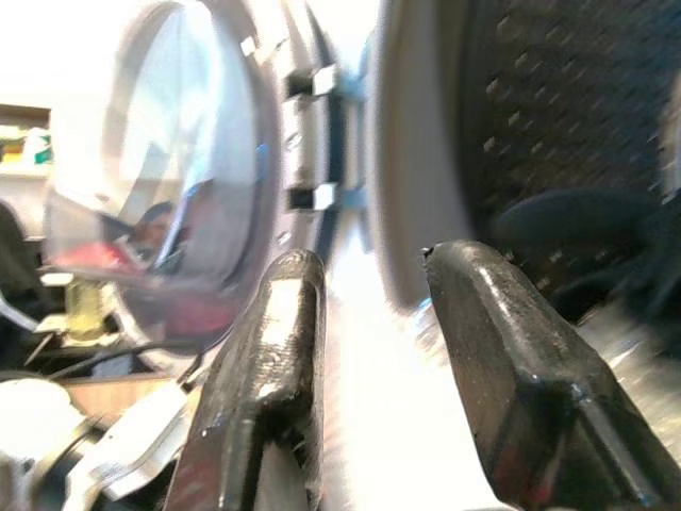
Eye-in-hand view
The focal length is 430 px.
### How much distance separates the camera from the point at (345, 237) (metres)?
0.327 m

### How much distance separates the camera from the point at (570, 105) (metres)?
0.422 m

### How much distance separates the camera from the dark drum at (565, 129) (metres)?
0.425 m

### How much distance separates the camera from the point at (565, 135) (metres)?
0.427 m

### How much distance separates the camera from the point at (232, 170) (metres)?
0.346 m

